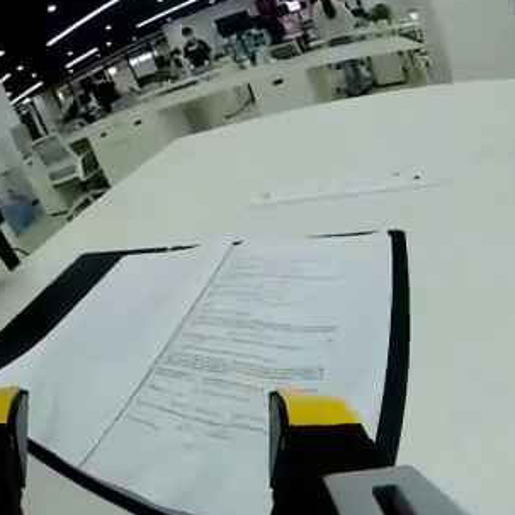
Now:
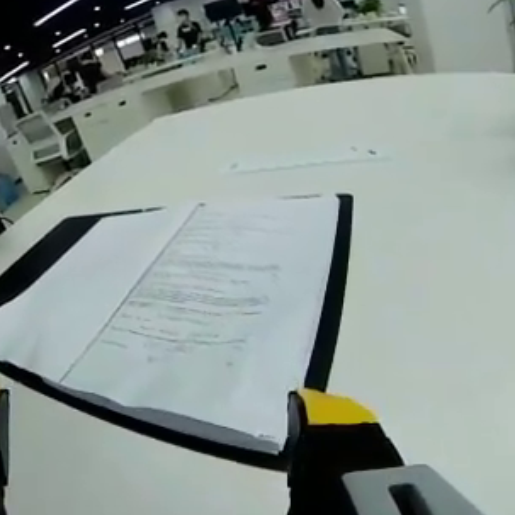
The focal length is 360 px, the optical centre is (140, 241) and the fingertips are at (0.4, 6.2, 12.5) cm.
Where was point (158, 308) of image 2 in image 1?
[194, 380]
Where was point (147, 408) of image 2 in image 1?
[184, 512]
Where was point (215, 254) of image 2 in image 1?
[256, 309]
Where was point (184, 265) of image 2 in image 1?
[221, 325]
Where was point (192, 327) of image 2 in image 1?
[235, 406]
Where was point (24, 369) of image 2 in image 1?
[39, 444]
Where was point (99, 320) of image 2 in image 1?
[125, 388]
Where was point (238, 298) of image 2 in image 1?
[288, 369]
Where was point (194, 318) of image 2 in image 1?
[237, 394]
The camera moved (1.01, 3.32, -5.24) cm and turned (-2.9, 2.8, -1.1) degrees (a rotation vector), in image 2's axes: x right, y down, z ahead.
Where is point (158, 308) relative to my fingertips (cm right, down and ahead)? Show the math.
In image 1: (194, 380)
Lens distortion: too large to triangulate
Depth by eye: about 31.9 cm
Right of the camera = (x - centre x) * depth / focal length = (158 - 140) * 31.9 / 360 = 1.6 cm
Down from the camera = (y - centre y) * depth / focal length = (308 - 241) * 31.9 / 360 = 5.9 cm
Offset = (right, down, depth) - fingertips = (1.6, 5.9, 31.9) - (0.4, 6.2, 12.5) = (1.2, -0.3, 19.4) cm
Would closing now pinch that exact spot? no
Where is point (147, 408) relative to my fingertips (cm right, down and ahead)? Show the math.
In image 1: (184, 512)
Lens distortion: too large to triangulate
Depth by eye: about 22.4 cm
Right of the camera: about 0.4 cm
Down from the camera: about 11.2 cm
Offset = (right, down, depth) - fingertips = (0.4, 11.2, 22.4) - (0.4, 6.2, 12.5) = (0.0, 5.0, 9.9) cm
Would closing now pinch that exact spot? no
